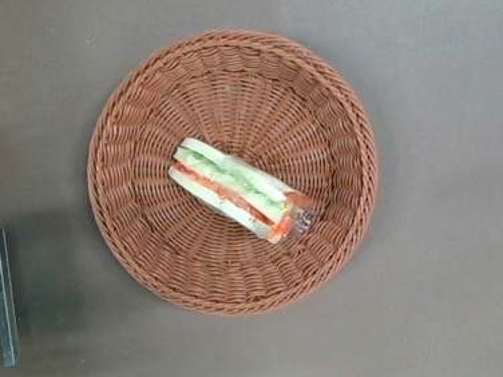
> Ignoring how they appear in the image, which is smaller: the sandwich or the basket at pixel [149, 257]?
sandwich
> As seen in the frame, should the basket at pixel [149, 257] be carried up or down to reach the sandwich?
up
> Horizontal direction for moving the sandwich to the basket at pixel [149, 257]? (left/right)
left
